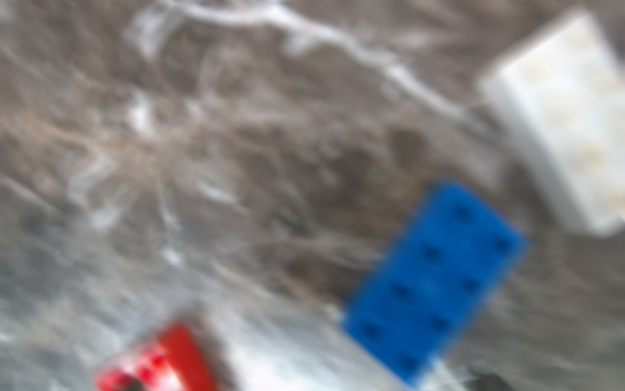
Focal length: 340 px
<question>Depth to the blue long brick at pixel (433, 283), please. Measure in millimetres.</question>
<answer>The depth is 118 mm.</answer>
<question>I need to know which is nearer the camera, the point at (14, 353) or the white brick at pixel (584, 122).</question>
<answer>The white brick at pixel (584, 122) is nearer the lens.</answer>
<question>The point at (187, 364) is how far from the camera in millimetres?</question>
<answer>Approximately 137 mm.</answer>
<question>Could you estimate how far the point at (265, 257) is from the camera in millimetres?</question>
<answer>Its depth is about 145 mm.</answer>
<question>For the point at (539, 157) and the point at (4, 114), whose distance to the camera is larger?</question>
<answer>The point at (4, 114) lies farther out.</answer>
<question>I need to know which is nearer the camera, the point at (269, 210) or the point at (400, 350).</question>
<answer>The point at (400, 350) is closer.</answer>
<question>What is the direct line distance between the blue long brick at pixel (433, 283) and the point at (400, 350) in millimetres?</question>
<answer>Around 25 mm.</answer>
